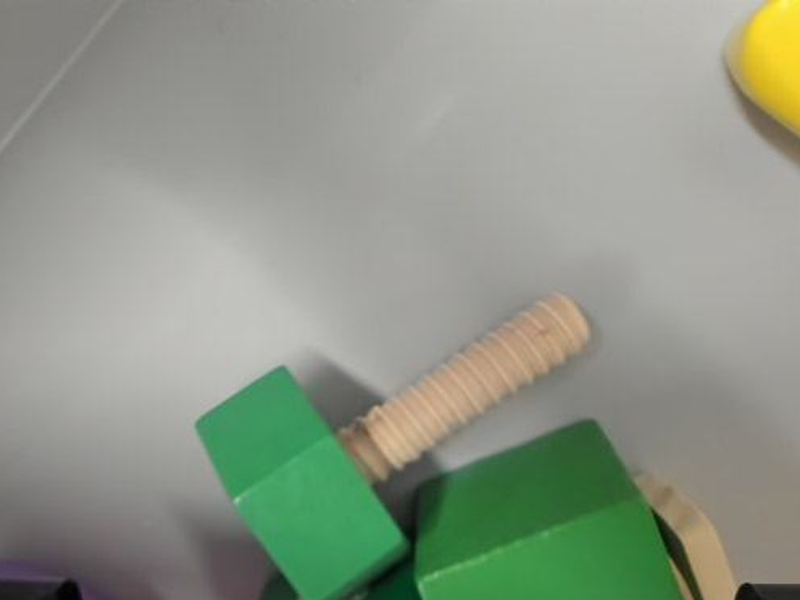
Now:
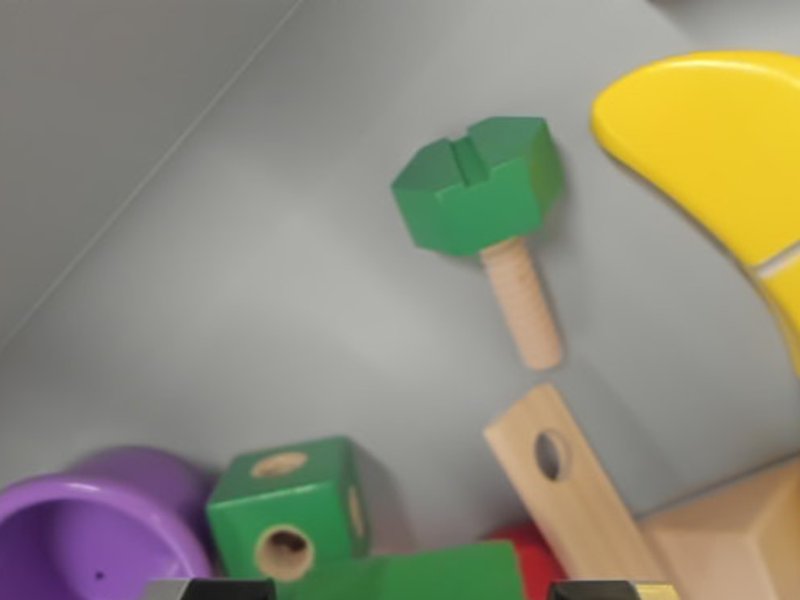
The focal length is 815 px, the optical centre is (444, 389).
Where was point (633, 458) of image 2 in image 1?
[764, 576]
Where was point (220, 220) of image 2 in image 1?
[135, 220]
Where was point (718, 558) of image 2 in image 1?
out of view
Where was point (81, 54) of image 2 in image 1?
out of view
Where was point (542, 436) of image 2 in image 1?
hidden
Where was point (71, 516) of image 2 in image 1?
out of view
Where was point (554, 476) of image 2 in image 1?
out of view
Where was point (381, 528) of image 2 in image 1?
out of view
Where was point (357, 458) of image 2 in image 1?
hidden
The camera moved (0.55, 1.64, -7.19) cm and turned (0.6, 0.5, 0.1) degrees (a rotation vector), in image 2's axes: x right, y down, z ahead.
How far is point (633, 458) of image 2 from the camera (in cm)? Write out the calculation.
In image 1: (764, 576)
Lens distortion: small
With the camera's turn undone = (764, 576) rotated by (-0.6, -0.5, -0.1) degrees = (757, 584)
Shift in y = 584 − 458 = 126 px
Pixels from centre = 584 − 389 = 195 px
Depth = (focal length × move down − pixels from centre × move ahead) ÷ shift = (815 × 1.64 − 195 × (-7.19)) ÷ 126 = (1336.6 − (-1402.05)) ÷ 126 = 2738.65 ÷ 126 = 21.7 cm
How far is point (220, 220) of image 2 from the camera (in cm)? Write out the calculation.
In image 1: (135, 220)
Lens distortion: small
With the camera's turn undone = (135, 220) rotated by (-0.6, -0.5, -0.1) degrees = (127, 229)
Shift in x = 127 − 220 = -93 px
Pixels from centre = 127 − 444 = -317 px
Depth = (focal length × move right − pixels from centre × move ahead) ÷ shift = (815 × 0.55 − (-317) × (-7.19)) ÷ (-93) = (448.25 − 2279.23) ÷ (-93) = -1830.98 ÷ (-93) = 19.7 cm
